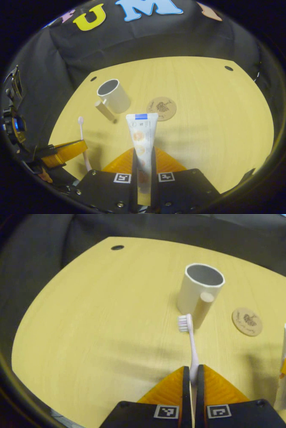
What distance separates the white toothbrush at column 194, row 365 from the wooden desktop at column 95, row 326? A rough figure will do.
about 20 cm
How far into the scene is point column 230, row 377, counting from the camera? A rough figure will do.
about 18 cm
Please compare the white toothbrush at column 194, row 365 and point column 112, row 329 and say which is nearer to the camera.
the white toothbrush at column 194, row 365
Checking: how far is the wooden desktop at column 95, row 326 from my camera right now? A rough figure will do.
about 26 cm
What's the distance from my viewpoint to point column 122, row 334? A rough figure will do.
about 25 cm
